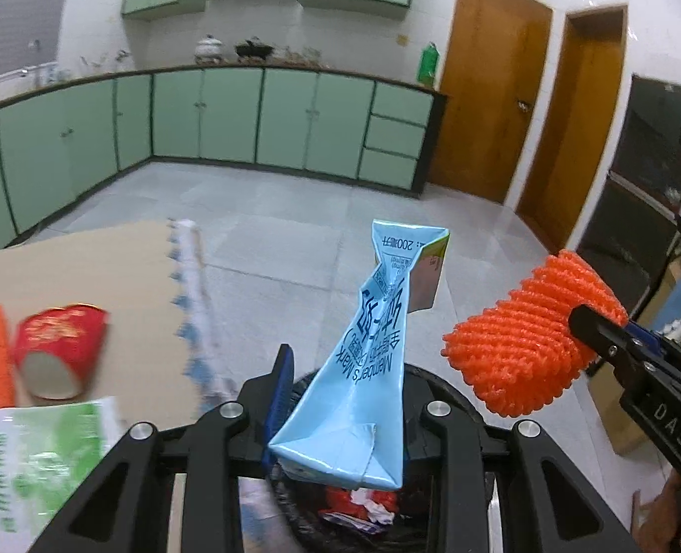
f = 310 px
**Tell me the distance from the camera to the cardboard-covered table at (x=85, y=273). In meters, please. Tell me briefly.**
Maybe 0.24 metres.

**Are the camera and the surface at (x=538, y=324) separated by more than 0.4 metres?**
no

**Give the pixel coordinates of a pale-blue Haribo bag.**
I can't tell, because I don't see any pale-blue Haribo bag.

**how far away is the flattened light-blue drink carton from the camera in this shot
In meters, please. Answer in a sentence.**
The depth is 0.09 metres.

